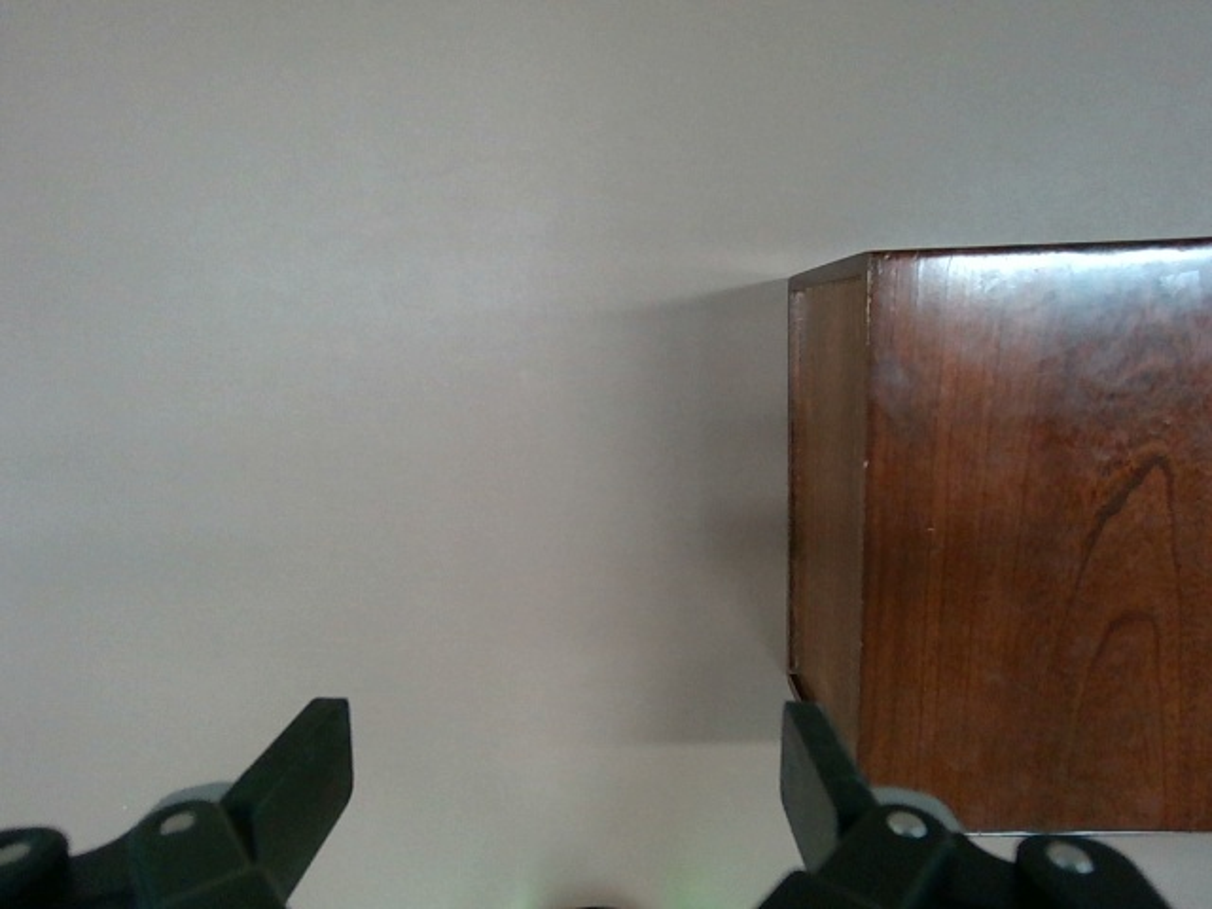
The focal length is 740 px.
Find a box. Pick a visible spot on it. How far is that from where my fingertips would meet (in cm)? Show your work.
Where the fingertips would meet: at (565, 740), depth ≈ 16.4 cm
Box: at (1023, 550), depth ≈ 40.5 cm
Forward = object depth - fingertip depth = 40.5 - 16.4 = 24.1 cm
Right of the fingertips ≈ 23.9 cm
Down from the fingertips ≈ -1.4 cm
Distance = √(forward² + right² + down²) = √(24.1² + 23.9² + (-1.4)²) = 34.0 cm
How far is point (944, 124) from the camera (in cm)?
56.5
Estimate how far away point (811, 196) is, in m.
0.578
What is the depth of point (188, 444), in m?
0.632
